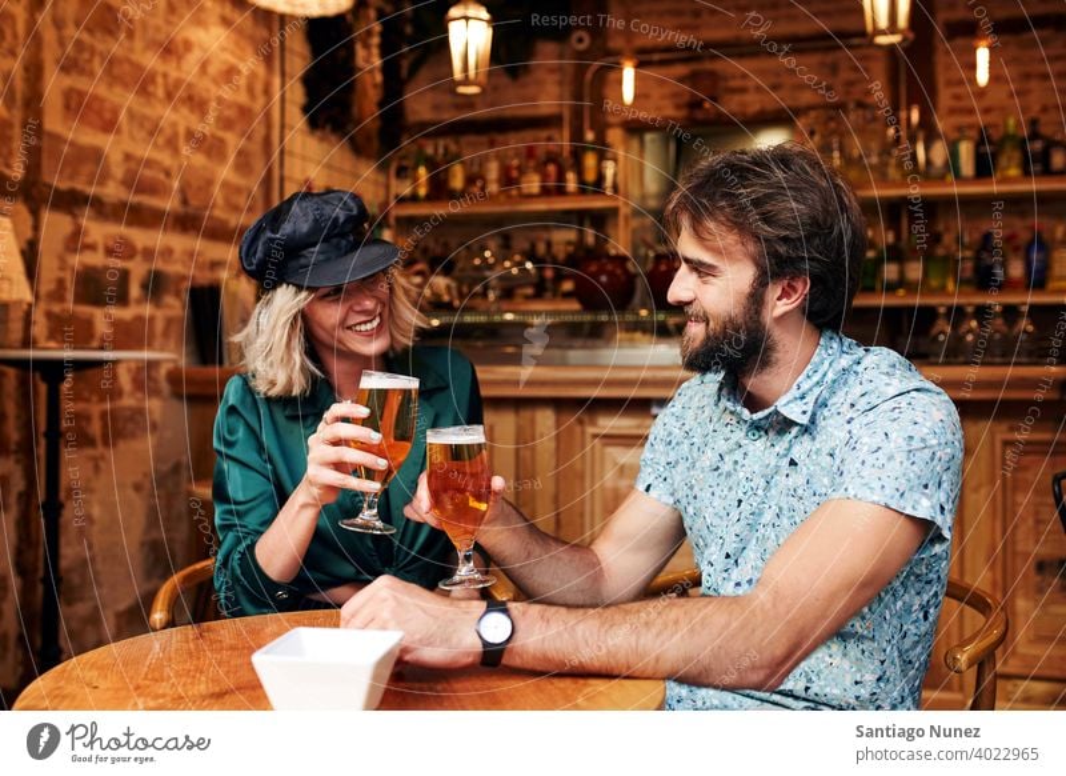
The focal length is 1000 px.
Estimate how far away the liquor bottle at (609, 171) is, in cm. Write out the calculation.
Edge pixels: (608, 147), (609, 195)
Actual size: about 21.2 cm
Size in the image = sqrt((609 - 608)^2 + (195 - 147)^2) = 48 px
Distance = focal length * actual size / size in the image = 1000 * 21.2 / 48 = 441.7 cm
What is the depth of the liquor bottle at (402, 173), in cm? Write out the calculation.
Edge pixels: (402, 151), (402, 201)
Actual size: about 24.2 cm
Size in the image = 201 - 151 = 50 px
Distance = focal length * actual size / size in the image = 1000 * 24.2 / 50 = 484.0 cm
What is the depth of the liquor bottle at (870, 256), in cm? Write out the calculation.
Edge pixels: (872, 229), (864, 292)
Actual size: about 25.4 cm
Size in the image = sqrt((872 - 864)^2 + (292 - 229)^2) = 64 px
Distance = focal length * actual size / size in the image = 1000 * 25.4 / 64 = 396.9 cm
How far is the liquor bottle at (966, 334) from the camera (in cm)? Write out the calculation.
Edge pixels: (970, 306), (959, 363)
Actual size: about 18.4 cm
Size in the image = sqrt((970 - 959)^2 + (363 - 306)^2) = 58 px
Distance = focal length * actual size / size in the image = 1000 * 18.4 / 58 = 317.2 cm
